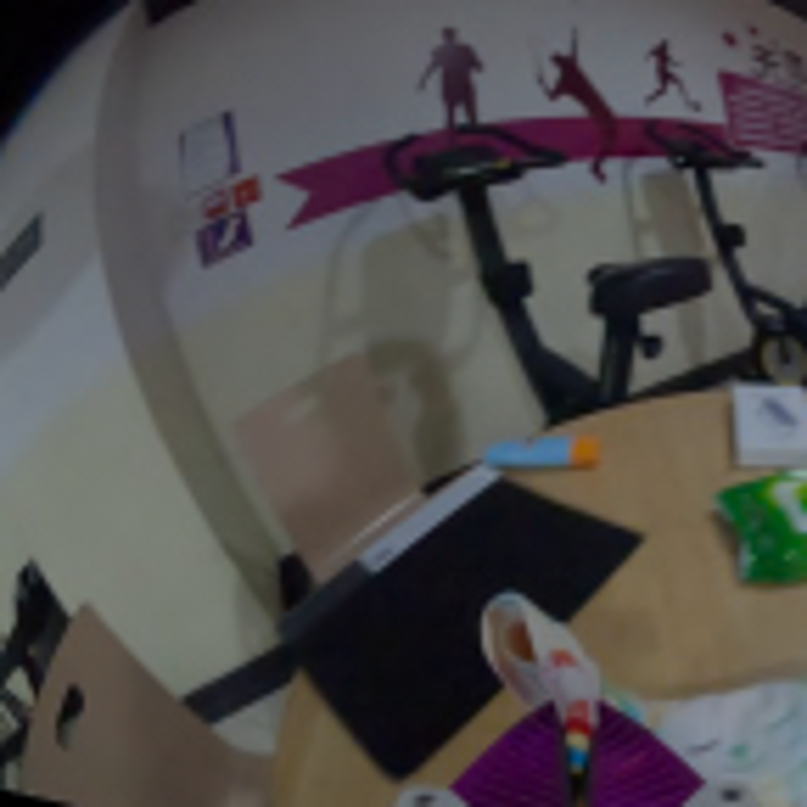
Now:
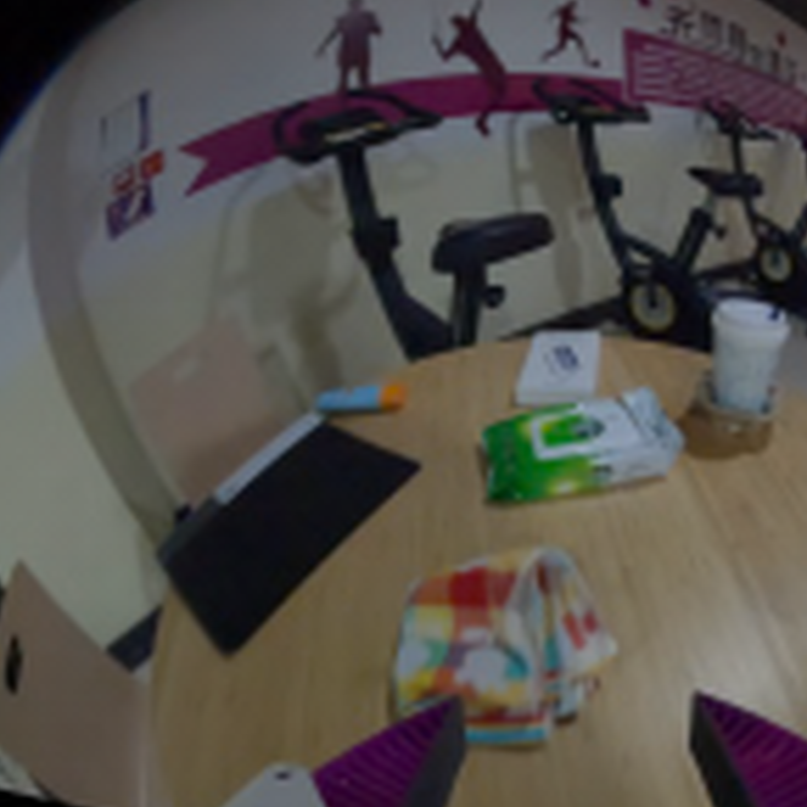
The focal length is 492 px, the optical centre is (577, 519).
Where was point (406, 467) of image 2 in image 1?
[625, 538]
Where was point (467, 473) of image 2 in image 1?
[705, 546]
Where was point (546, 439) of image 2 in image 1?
[804, 509]
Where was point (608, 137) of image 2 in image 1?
[723, 183]
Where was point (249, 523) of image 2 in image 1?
[419, 599]
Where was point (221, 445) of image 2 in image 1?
[341, 496]
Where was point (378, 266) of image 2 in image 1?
[509, 313]
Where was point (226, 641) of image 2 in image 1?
[399, 756]
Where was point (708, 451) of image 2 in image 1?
out of view
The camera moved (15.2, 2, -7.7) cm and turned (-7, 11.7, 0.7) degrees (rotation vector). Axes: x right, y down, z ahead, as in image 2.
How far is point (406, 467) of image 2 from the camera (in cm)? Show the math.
Match in image 1: (625, 538)
Lens distortion: too large to triangulate
Depth by eye ≈ 55.6 cm
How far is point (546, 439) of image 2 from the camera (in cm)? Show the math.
Match in image 1: (804, 509)
Lens distortion: too large to triangulate
Depth by eye ≈ 52.7 cm
